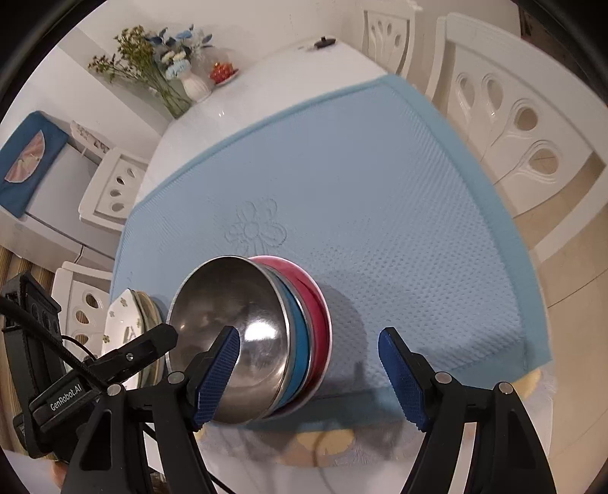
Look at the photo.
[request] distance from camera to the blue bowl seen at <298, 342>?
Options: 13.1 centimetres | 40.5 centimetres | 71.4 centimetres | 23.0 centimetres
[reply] 13.1 centimetres
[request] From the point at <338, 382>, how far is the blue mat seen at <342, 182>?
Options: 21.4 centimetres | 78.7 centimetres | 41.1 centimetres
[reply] 21.4 centimetres
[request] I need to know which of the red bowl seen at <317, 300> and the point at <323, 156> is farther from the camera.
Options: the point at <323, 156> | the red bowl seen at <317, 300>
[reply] the point at <323, 156>
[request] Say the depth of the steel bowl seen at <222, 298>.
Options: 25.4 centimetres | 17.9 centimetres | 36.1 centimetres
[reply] 17.9 centimetres
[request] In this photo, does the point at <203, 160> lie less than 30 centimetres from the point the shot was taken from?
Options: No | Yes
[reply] No
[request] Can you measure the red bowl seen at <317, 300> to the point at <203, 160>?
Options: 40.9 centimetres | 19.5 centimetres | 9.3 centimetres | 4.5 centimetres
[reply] 40.9 centimetres
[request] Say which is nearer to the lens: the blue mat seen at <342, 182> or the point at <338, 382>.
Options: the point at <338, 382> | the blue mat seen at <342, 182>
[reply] the point at <338, 382>
